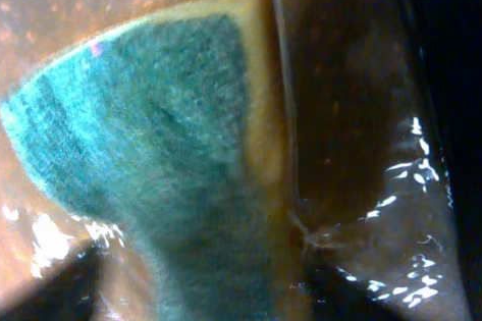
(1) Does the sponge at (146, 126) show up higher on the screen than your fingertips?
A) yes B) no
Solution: A) yes
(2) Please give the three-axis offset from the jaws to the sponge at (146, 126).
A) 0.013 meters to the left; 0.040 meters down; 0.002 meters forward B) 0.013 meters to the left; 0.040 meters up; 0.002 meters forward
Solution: B) 0.013 meters to the left; 0.040 meters up; 0.002 meters forward
